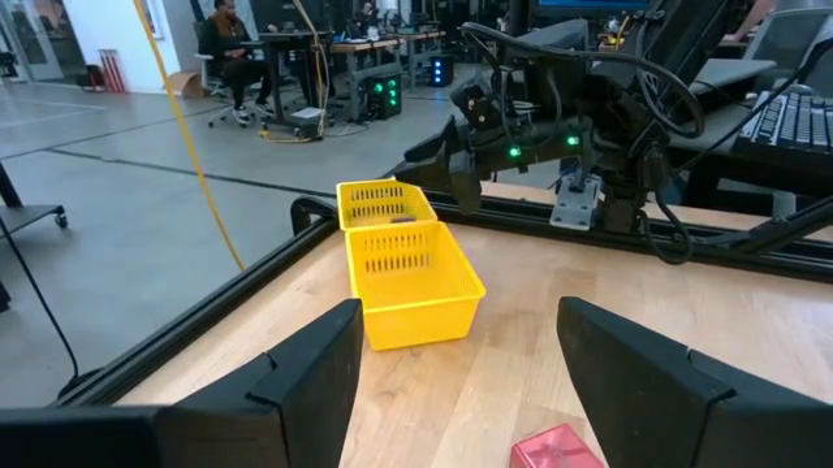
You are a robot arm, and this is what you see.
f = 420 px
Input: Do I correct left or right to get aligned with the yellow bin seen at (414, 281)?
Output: It's left for the yellow bin seen at (414, 281).
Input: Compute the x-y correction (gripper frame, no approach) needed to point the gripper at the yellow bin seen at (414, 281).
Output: The gripper should go 0.7 inches to the left and 6.1 inches down.
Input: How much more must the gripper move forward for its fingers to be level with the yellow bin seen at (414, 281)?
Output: About 13.4 inches.
